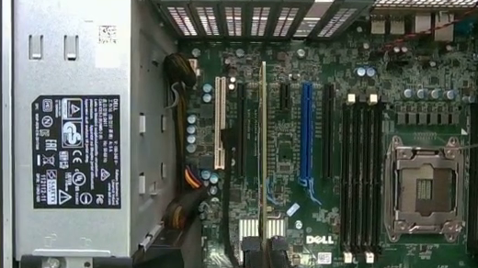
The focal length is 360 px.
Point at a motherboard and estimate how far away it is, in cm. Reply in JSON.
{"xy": [360, 162], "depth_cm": 34.7}
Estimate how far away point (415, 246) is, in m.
0.350
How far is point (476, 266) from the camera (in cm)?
35.1
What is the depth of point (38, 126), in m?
0.203
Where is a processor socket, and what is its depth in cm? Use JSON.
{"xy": [424, 176], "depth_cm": 34.6}
